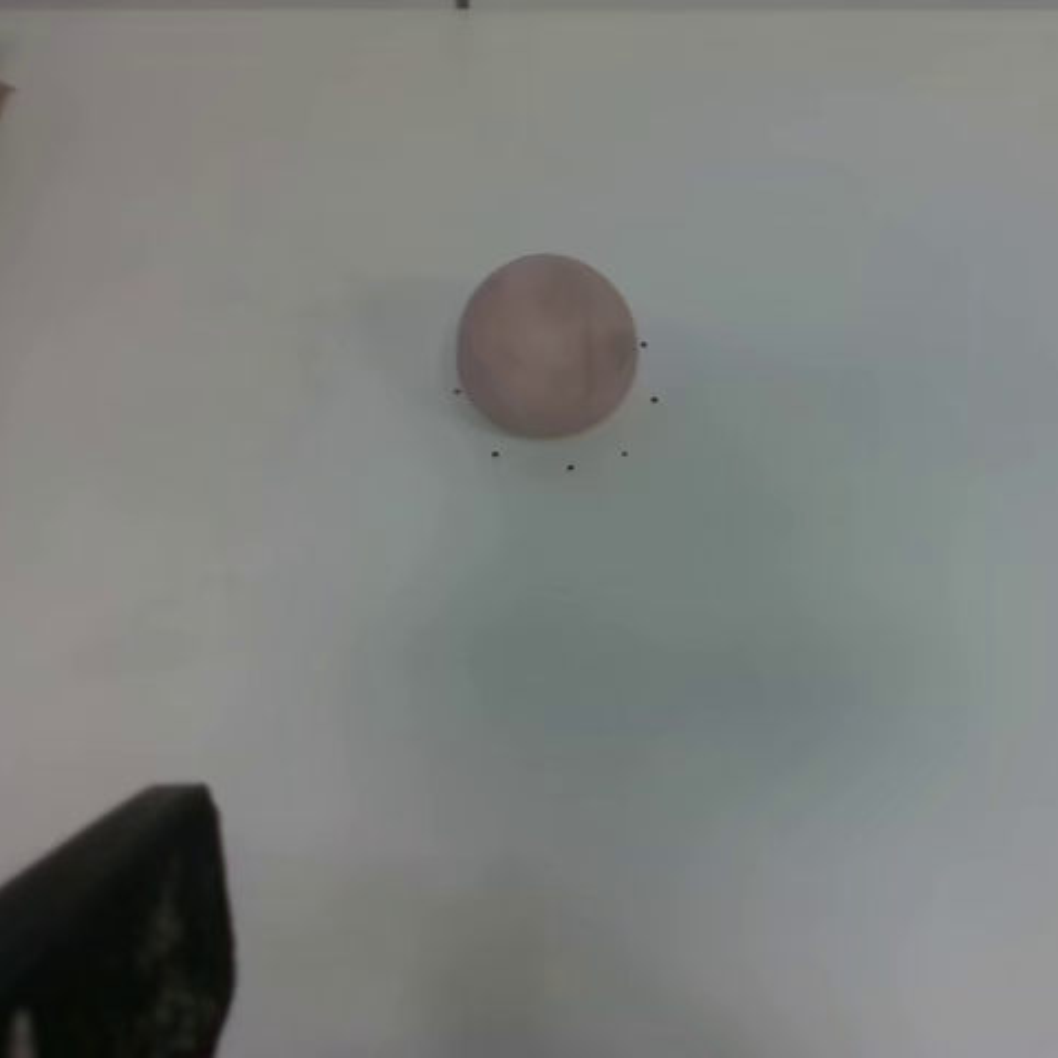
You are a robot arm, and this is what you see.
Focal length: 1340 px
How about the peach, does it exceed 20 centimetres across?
No.
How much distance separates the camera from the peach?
46.8 centimetres.
